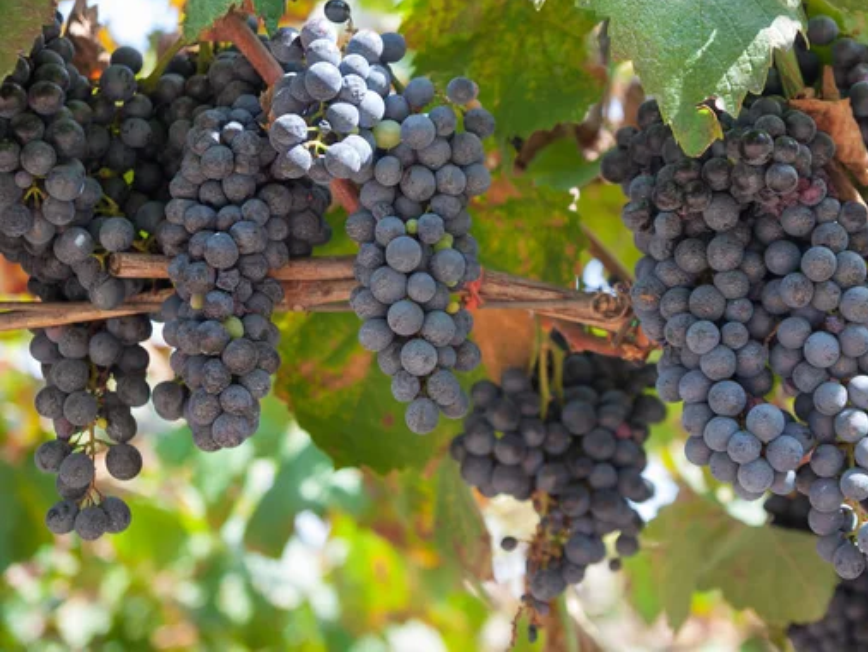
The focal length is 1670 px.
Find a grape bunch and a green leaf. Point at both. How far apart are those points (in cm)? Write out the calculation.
Grape bunch: pixel (767, 314), depth: about 59.4 cm
Green leaf: pixel (729, 565), depth: about 82.7 cm
Difference across the image: about 12.6 cm
Depth difference = 82.7 - 59.4 = 23.3 cm
Straight-line distance = sqrt(difference across the image^2 + depth difference^2) = sqrt(12.6^2 + 23.3^2) = 26.5 cm
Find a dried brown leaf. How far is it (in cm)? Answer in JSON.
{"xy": [841, 134], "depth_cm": 61.1}
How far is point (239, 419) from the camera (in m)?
0.566
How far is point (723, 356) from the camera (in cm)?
58.2
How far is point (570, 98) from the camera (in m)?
0.756
